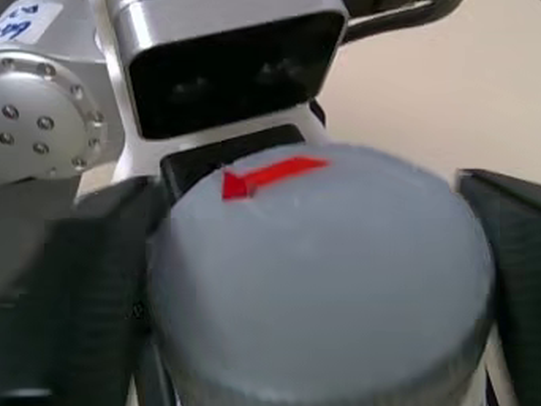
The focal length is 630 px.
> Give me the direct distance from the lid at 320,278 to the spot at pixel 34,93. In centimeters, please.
15.0 cm.
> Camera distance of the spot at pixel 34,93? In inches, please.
7.7 in.
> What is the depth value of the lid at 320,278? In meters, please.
0.079 m.
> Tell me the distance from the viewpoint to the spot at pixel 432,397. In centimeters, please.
7.4 cm.
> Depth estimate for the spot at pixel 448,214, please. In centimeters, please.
8.5 cm.
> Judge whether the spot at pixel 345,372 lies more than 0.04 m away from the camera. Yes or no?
Yes.
